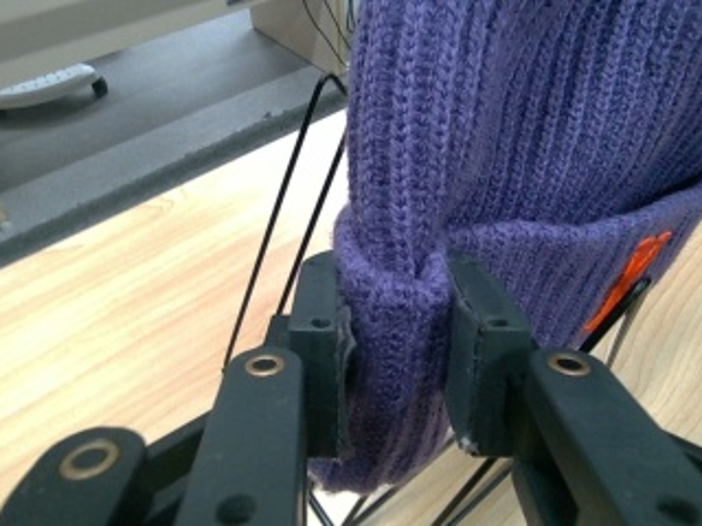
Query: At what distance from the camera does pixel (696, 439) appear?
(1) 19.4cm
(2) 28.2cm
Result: 2
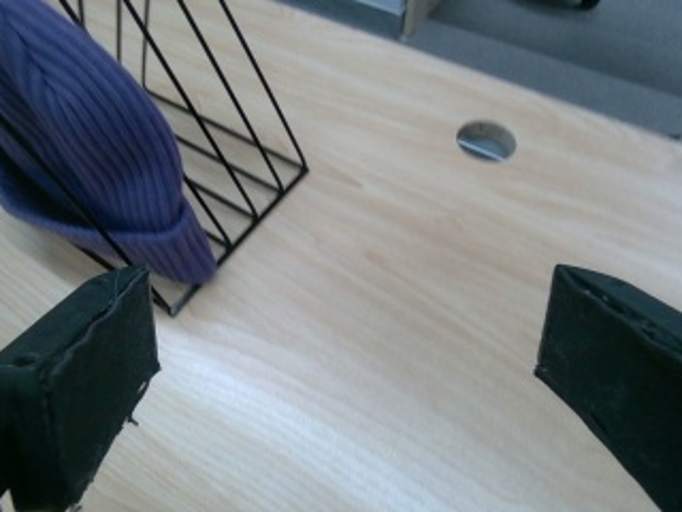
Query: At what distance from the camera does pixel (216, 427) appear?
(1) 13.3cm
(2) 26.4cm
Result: 2
